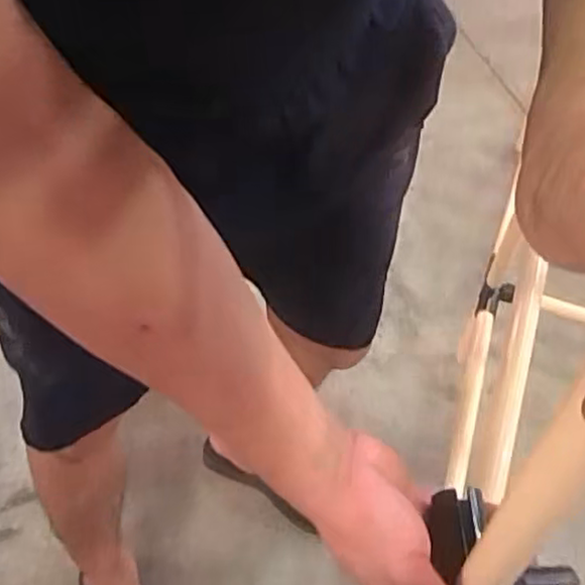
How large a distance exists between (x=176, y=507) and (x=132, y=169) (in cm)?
92.8

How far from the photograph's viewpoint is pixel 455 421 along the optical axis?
1248 millimetres

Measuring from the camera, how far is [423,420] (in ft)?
4.12

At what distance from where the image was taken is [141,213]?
1.104 feet

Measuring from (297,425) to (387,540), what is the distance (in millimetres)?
85

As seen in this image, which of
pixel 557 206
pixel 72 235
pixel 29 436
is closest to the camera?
pixel 557 206

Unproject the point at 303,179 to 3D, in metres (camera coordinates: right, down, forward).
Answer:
(0.008, -0.087, 0.550)

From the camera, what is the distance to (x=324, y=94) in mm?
505

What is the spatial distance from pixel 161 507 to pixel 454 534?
81.3 centimetres

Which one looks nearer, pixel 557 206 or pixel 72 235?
pixel 557 206

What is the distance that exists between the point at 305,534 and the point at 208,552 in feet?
0.54

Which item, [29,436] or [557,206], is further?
[29,436]

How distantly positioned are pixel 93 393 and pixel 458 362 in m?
0.85

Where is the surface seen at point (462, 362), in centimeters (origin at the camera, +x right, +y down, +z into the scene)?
(32.7, 13.8, 132.6)

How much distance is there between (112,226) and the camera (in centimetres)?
32.5

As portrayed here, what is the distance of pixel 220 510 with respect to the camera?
3.800ft

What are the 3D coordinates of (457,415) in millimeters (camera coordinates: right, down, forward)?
(303, 228, 1258)

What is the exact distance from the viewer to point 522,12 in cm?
213.2

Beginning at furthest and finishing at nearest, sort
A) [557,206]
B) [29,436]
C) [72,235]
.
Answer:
[29,436] → [72,235] → [557,206]

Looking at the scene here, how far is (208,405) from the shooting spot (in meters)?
0.36

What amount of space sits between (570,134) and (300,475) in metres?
0.23

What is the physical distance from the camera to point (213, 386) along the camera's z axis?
35.7 cm
